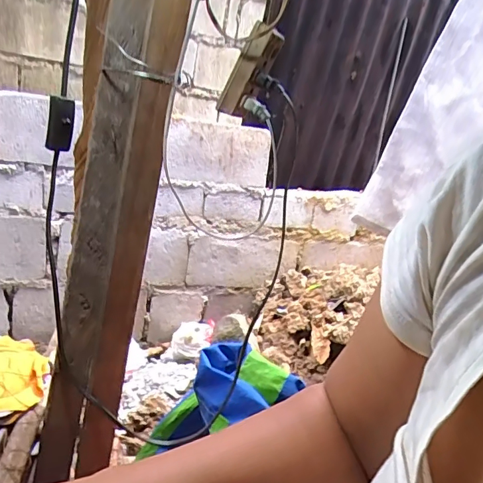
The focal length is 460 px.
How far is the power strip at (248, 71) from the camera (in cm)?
52.8
